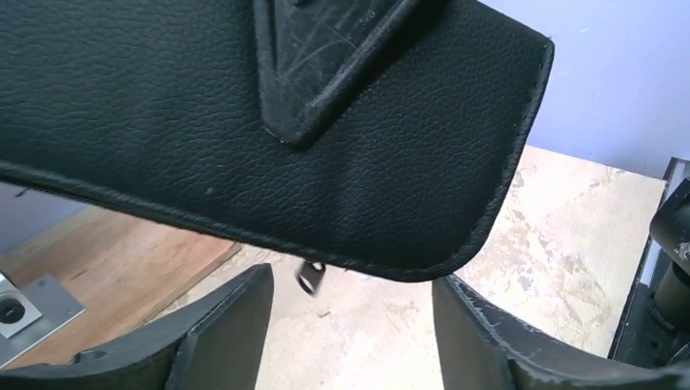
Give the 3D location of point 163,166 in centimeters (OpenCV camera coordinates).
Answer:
(-4.7, -0.7, 11.1)

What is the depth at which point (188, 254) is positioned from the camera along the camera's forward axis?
53.1 centimetres

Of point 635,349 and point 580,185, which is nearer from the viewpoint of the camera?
point 635,349

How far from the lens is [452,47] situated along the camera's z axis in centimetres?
11.5

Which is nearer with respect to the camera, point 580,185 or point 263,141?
point 263,141

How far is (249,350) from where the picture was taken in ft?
0.385

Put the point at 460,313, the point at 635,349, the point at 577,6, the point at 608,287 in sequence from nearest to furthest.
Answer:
the point at 460,313, the point at 635,349, the point at 608,287, the point at 577,6

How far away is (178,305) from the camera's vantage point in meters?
0.483

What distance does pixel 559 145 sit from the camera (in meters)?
0.658

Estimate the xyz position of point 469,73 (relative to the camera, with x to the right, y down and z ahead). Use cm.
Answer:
(3.5, -3.4, 11.7)

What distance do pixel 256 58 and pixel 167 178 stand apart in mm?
39

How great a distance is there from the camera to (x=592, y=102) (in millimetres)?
594

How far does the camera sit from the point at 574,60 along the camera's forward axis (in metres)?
0.580

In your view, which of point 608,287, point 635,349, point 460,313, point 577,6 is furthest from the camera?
point 577,6

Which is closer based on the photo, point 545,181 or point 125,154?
point 125,154

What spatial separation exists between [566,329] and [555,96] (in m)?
0.383

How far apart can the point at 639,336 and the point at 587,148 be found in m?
0.358

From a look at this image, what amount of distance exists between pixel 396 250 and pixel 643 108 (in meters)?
0.608

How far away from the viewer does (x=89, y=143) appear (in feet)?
0.353

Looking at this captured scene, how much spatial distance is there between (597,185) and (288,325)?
17.80 inches

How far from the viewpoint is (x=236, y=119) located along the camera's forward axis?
4.38 inches

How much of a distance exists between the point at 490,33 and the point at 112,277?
1.738 ft

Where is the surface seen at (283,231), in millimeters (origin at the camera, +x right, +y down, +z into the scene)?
(-17, 10, 117)
